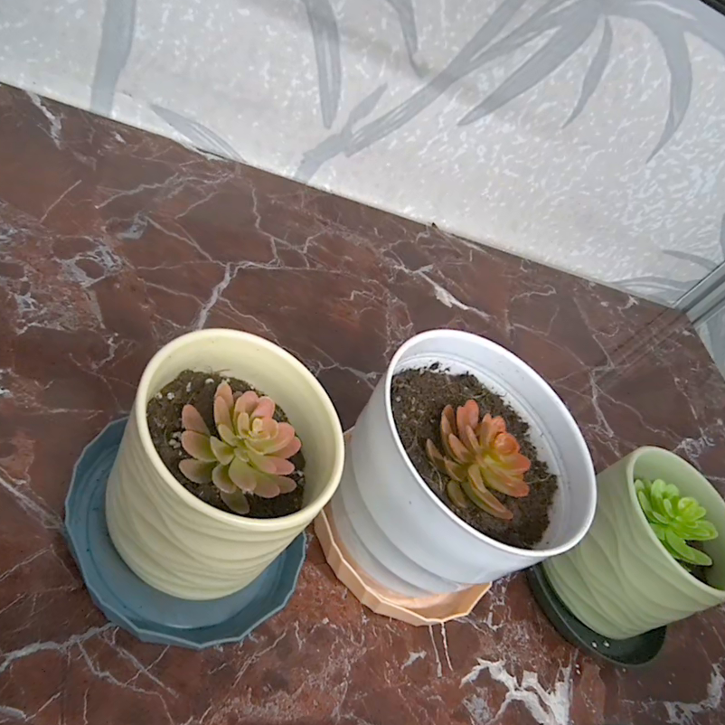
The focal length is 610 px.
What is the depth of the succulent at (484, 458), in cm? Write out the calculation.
True size ~ 4.7 cm
Opposite edges: (447, 483), (515, 439)
Apparent size = sqrt((515 - 447)**2 + (483 - 439)**2) = 81 px
Depth = focal length * true size / apparent size = 610 * 4.7 / 81 = 35.4 cm
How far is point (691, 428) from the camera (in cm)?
66.5
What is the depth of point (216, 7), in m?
0.503
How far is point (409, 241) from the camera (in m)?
0.624
